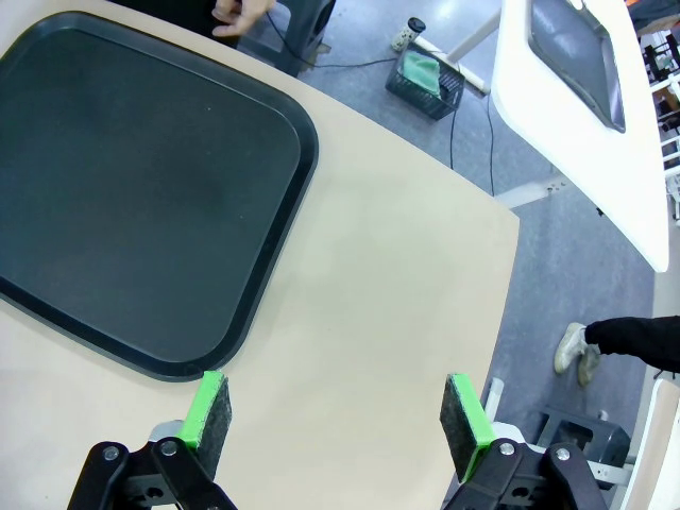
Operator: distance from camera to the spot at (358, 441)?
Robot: ~32.4 centimeters
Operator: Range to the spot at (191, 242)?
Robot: ~29.2 centimeters
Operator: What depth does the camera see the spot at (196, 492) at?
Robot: ~7.0 centimeters
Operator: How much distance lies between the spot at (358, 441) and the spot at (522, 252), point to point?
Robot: ~153.7 centimeters
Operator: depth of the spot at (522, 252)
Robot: ~161.3 centimeters
